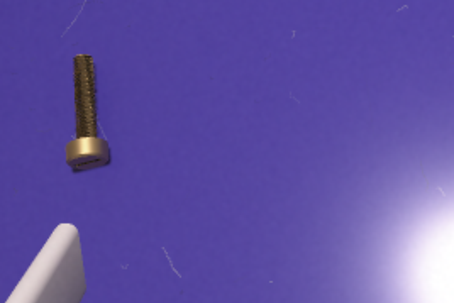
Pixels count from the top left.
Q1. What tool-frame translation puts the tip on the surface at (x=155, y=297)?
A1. left 73 mm, down 133 mm, forward 149 mm

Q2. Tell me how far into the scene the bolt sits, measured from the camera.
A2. 301 mm

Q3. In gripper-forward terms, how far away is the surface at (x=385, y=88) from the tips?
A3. 206 mm

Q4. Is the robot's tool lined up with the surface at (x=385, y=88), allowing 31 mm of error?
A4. no

